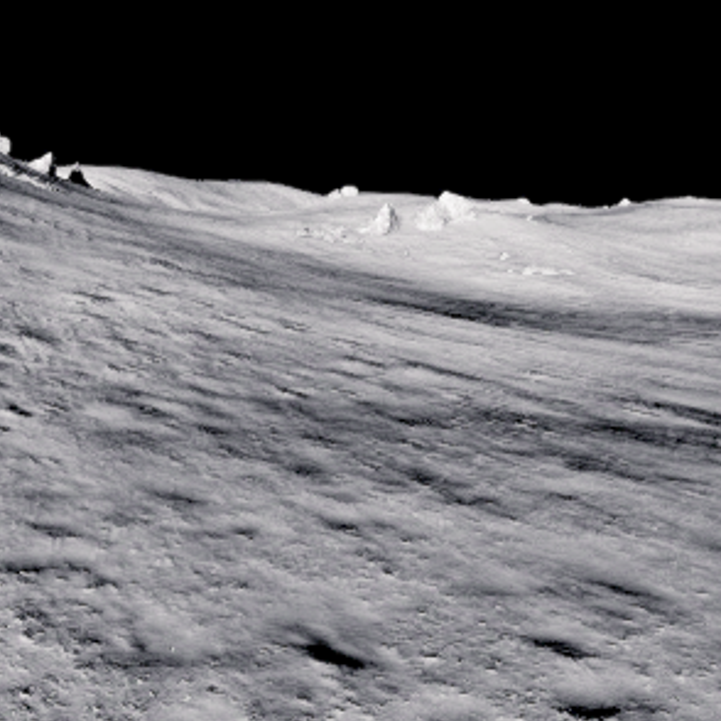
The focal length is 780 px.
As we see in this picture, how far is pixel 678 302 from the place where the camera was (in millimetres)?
55713

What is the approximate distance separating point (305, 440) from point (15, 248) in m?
22.6

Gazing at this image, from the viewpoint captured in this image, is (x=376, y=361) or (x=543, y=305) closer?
(x=376, y=361)

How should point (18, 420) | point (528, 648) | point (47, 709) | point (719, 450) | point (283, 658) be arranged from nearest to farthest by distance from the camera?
point (47, 709) < point (283, 658) < point (528, 648) < point (18, 420) < point (719, 450)

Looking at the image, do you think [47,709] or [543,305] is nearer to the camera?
[47,709]

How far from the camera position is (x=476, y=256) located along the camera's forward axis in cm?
6302

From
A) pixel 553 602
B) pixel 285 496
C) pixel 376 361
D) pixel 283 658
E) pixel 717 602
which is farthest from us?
pixel 376 361

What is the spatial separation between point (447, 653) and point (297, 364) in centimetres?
1275

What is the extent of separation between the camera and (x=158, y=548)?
8830 mm

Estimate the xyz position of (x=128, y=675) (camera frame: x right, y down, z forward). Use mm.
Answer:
(-2019, 2746, 6335)

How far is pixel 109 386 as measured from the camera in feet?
50.6

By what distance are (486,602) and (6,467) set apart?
22.5 ft

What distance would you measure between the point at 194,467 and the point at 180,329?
10.9 metres

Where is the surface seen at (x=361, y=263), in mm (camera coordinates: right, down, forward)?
(-295, -6544, 57669)

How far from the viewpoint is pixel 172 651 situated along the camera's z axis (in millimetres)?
6792

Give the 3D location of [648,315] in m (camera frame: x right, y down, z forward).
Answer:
(16.12, -2.20, 48.46)

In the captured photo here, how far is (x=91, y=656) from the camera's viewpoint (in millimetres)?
6529

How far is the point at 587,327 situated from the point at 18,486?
105 feet

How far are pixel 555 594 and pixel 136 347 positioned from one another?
13.1m

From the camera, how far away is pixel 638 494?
13.2m

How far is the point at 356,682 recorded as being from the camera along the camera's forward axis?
678 centimetres

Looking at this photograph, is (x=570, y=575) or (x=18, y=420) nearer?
(x=570, y=575)

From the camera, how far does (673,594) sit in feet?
31.5
